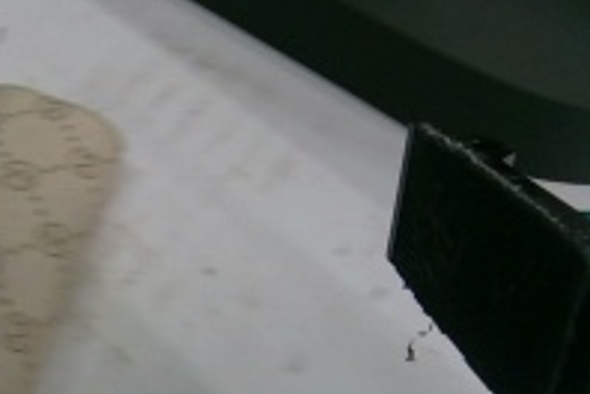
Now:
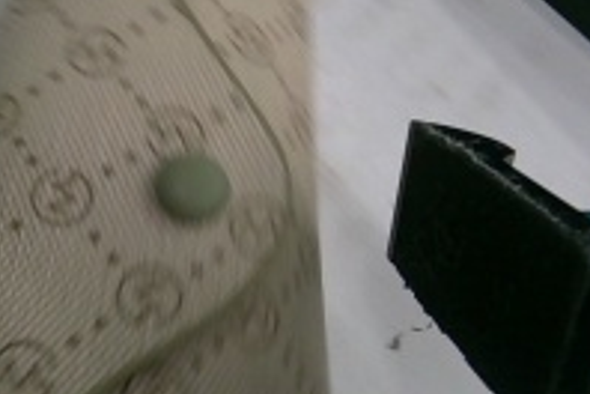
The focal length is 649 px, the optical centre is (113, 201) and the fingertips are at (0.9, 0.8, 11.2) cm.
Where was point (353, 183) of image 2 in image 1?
[165, 256]
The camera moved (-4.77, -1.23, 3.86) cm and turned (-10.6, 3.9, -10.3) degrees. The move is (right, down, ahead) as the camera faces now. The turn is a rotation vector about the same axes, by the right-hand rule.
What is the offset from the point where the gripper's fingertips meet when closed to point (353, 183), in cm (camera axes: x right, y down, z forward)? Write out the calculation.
Same point in image 1: (165, 256)
Lens distortion: small
Without the rotation = (165, 256) rotated by (10.6, -3.9, 10.3) degrees = (121, 141)
Shift in x = 121 - 353 = -232 px
Pixels from centre = 121 - 113 = 8 px
Depth = (focal length * move right - pixels from centre * move ahead) / shift = (649 * (-4.77) - 8 * 3.86) / (-232) = (-3095.73 - 30.88) / (-232) = -3126.61 / (-232) = 13.5 cm
Right of the camera = (x - centre x) * depth / focal length = (353 - 113) * 13.5 / 649 = 5.0 cm
Down from the camera = (y - centre y) * depth / focal length = (183 - 201) * 13.5 / 649 = -0.4 cm
Offset = (right, down, depth) - fingertips = (5.0, -0.4, 13.5) - (0.9, 0.8, 11.2) = (4.1, -1.2, 2.3) cm
Would closing now pinch that exact spot? no
